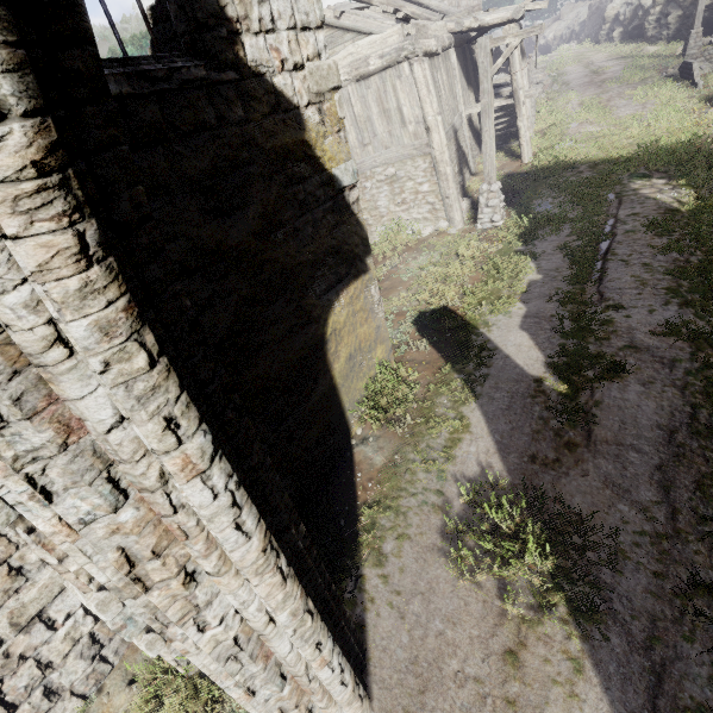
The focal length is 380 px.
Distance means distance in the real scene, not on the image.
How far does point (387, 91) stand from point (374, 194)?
2987 mm

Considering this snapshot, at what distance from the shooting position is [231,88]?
4.15 metres

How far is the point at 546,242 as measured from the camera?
399 inches

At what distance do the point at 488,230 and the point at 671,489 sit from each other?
28.2 feet

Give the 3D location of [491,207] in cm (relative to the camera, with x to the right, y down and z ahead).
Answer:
(414, -458, 1164)

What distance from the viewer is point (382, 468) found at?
655cm

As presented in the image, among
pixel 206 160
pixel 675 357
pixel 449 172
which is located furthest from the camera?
pixel 449 172

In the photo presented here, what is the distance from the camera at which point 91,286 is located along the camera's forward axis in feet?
4.39

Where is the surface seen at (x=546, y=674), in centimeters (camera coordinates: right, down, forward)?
(197, 328, 403)

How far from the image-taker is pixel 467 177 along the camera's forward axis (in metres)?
15.0

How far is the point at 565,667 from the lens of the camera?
402 cm

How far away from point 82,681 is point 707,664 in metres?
7.18

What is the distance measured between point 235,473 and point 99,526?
2.15 feet

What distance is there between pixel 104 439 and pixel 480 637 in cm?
465

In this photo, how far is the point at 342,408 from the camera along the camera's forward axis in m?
6.84

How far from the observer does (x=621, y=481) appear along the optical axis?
5168mm

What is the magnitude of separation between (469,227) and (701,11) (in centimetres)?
2069

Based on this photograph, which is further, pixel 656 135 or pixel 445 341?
pixel 656 135

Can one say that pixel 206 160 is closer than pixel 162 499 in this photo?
No

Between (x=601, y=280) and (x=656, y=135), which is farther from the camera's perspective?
(x=656, y=135)

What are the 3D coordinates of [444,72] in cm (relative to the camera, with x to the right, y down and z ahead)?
(301, -973, 1284)

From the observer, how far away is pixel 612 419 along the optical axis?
5.86 meters

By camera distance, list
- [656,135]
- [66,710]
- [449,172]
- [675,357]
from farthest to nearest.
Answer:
[656,135], [449,172], [675,357], [66,710]
